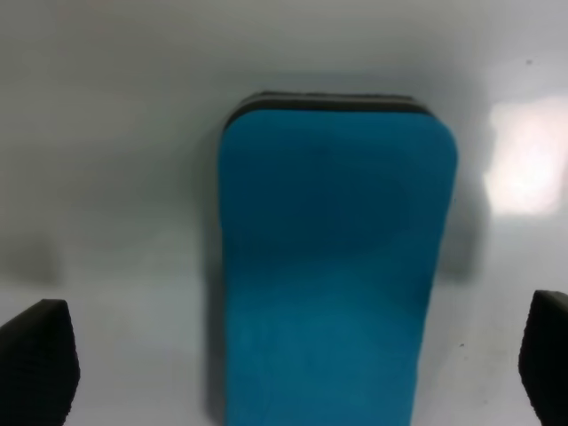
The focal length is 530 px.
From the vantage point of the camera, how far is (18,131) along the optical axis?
13.5 centimetres

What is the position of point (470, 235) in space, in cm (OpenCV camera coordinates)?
(5.2, 0.5, 14.9)

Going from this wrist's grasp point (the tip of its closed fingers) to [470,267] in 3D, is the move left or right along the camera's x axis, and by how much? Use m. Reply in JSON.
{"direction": "right", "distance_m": 0.049}

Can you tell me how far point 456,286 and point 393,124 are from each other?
0.063 meters

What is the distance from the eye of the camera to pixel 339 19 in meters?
0.126

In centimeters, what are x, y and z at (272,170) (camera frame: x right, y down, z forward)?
(-0.2, -1.0, 12.0)

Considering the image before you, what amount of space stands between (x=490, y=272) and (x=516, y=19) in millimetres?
69

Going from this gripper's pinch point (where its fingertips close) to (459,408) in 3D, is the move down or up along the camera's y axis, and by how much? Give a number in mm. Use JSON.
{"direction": "down", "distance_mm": 32}

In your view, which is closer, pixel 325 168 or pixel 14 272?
pixel 325 168

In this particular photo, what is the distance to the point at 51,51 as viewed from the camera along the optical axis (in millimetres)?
127

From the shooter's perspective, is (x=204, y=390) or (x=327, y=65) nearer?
(x=327, y=65)

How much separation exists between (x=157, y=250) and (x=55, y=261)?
2.9 centimetres

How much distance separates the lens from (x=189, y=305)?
0.156 metres

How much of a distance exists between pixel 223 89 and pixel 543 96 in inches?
3.09

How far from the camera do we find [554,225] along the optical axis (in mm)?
149

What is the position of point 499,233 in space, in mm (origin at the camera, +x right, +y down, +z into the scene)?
(60, 5, 149)

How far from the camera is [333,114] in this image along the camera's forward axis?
115 mm

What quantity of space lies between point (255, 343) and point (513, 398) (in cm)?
9.3

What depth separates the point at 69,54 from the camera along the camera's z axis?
0.128 metres

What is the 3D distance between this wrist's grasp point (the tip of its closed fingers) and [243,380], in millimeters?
33

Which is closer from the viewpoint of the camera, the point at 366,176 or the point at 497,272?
the point at 366,176

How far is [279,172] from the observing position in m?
0.120

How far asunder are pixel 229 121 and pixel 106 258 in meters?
0.055

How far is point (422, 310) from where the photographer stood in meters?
0.134

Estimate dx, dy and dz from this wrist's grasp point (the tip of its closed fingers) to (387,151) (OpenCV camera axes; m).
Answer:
(0.019, -0.045, -0.002)
